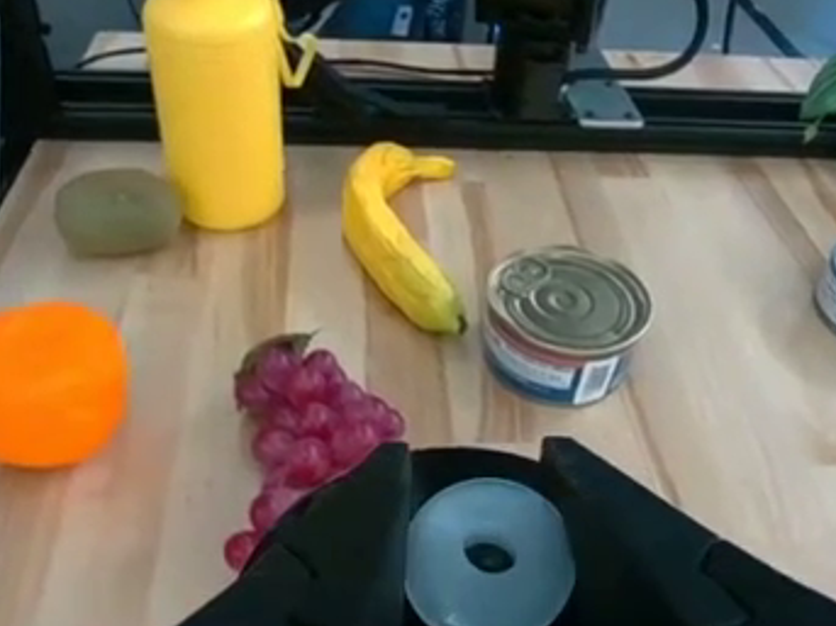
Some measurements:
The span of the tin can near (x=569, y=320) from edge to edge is 7.7 cm.
